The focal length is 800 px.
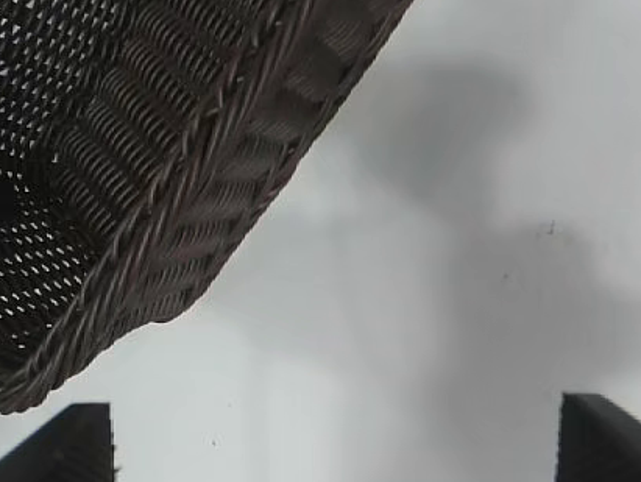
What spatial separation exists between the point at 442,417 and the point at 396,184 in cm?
9.7

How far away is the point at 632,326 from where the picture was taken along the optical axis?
0.282 meters

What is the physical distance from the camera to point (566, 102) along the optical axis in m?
0.311

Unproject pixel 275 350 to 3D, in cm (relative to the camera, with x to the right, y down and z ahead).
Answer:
(-2.0, 4.7, 34.6)

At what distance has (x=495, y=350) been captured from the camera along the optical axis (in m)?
0.302

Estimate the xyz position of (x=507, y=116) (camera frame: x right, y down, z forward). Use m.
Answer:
(0.074, -0.050, 0.320)

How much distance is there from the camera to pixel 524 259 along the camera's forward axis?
12.00 inches

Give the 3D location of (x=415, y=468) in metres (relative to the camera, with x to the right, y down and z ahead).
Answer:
(0.037, 0.088, 0.307)

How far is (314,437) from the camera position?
32.9 cm

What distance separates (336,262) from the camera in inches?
13.43

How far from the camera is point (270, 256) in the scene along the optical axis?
0.356 meters

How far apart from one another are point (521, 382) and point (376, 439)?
2.44 inches

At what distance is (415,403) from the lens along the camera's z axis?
312mm

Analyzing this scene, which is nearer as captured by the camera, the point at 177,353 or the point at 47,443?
the point at 47,443

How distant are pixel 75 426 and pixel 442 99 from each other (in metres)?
0.257

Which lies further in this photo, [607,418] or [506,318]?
[506,318]

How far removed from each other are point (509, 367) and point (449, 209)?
0.220ft

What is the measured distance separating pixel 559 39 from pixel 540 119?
3.3cm

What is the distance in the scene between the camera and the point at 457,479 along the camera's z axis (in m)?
0.299

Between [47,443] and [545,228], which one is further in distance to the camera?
[545,228]

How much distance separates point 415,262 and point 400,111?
0.067 meters
